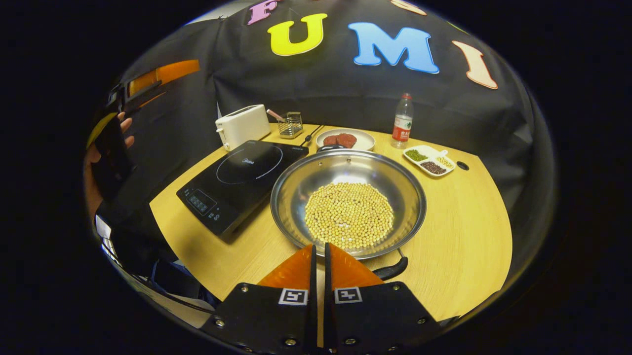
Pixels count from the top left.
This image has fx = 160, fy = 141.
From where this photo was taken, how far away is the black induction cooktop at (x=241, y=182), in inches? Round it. 12
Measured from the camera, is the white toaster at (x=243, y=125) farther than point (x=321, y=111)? Nope.
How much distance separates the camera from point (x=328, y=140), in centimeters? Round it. 54
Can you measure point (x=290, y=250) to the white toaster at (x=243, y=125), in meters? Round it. 0.51
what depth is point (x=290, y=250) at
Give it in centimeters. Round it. 24
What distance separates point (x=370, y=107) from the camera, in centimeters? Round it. 57
